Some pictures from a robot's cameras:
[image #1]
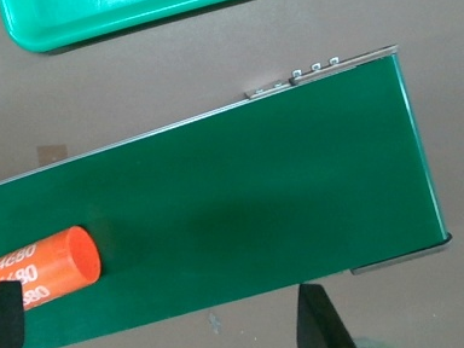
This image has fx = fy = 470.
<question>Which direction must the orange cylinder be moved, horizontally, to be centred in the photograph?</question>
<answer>right</answer>
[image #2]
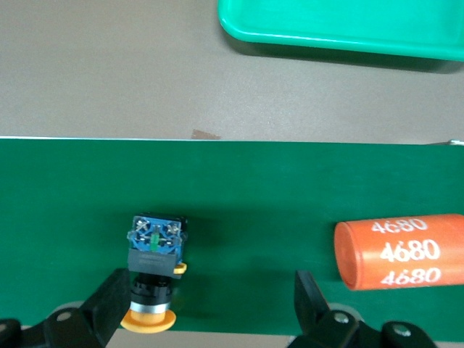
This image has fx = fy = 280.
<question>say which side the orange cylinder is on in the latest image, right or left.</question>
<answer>right</answer>
